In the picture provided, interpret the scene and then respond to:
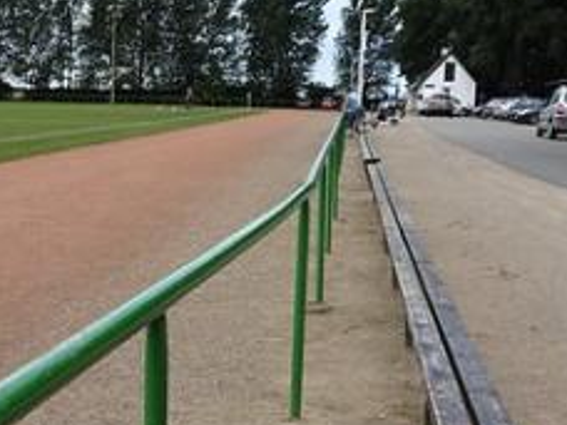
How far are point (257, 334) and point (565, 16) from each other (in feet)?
256

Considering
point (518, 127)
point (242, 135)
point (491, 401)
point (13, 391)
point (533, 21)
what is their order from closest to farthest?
point (13, 391) < point (491, 401) < point (242, 135) < point (518, 127) < point (533, 21)

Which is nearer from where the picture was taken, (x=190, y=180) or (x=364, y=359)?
(x=364, y=359)

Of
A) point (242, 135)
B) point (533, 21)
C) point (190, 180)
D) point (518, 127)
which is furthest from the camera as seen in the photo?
point (533, 21)

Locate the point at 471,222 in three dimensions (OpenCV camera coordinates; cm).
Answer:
(225, 14, 1395)

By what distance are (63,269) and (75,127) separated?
29.4 m

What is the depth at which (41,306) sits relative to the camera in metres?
7.70

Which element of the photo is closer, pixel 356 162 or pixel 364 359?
pixel 364 359

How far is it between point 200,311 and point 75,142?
21.3 metres

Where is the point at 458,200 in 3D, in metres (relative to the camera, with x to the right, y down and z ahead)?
(2.53, -0.16, 16.80)

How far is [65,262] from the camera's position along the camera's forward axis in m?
9.74

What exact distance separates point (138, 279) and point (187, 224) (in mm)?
3864

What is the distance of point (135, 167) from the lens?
2110 centimetres

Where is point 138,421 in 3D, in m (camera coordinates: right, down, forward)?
(-0.68, 0.98, 5.23)

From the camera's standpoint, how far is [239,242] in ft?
13.2

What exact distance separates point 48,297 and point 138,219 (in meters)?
4.98

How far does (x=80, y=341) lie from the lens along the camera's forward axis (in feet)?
6.95

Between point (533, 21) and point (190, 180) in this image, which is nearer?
point (190, 180)

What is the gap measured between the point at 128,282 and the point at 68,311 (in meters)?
1.27

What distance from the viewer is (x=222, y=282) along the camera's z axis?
9.28 metres

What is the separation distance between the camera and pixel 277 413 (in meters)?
5.53

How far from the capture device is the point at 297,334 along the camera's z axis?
17.3 ft

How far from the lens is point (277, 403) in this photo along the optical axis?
5.70 meters
